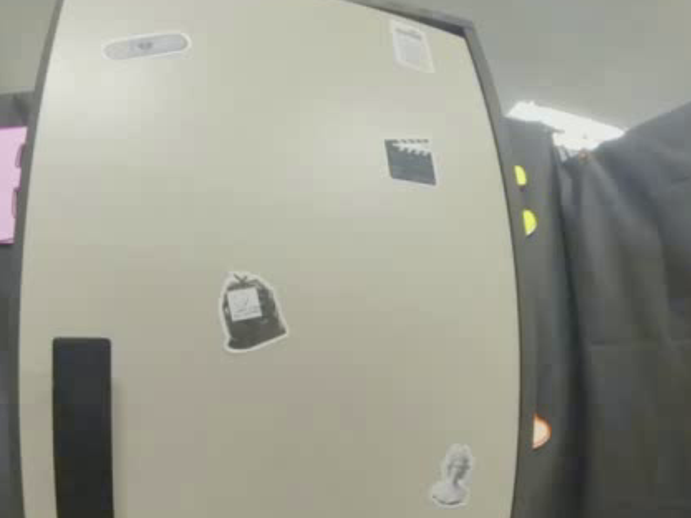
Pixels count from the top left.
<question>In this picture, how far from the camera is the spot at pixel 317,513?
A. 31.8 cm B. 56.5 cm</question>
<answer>A</answer>
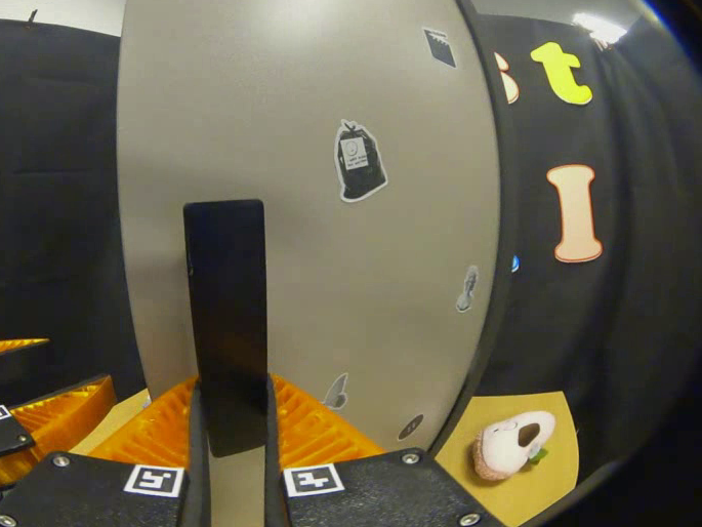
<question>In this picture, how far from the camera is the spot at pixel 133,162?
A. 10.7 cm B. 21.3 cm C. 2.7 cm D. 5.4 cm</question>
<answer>A</answer>
